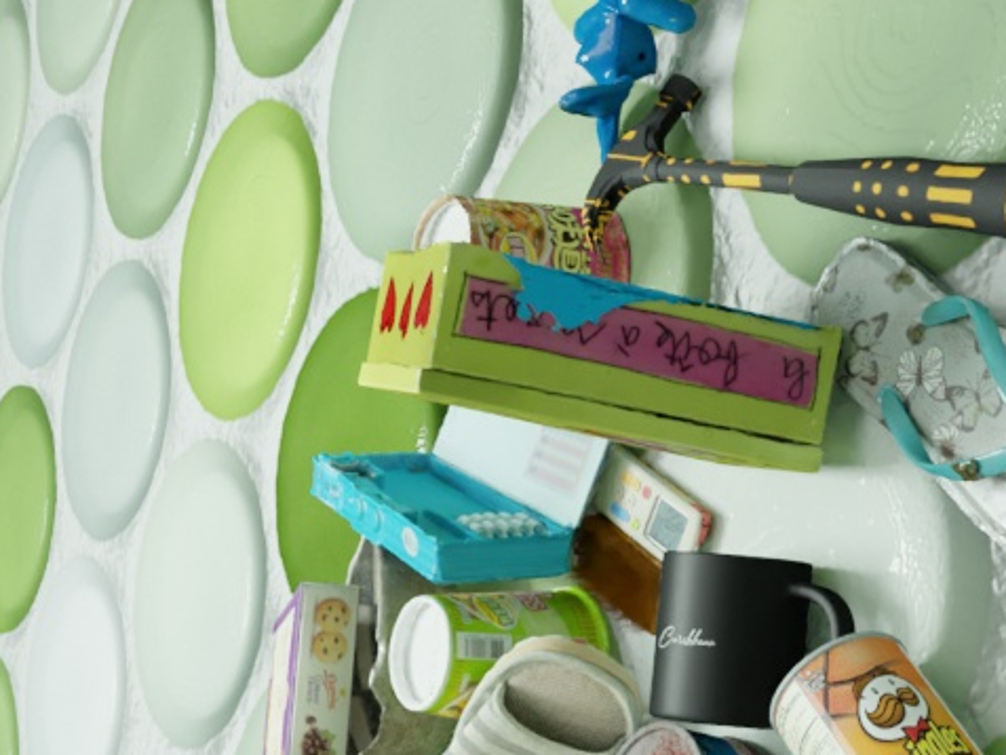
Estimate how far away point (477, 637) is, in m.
1.126
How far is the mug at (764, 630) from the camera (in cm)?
100.1
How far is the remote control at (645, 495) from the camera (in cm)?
113.6
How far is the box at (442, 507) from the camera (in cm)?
122.7
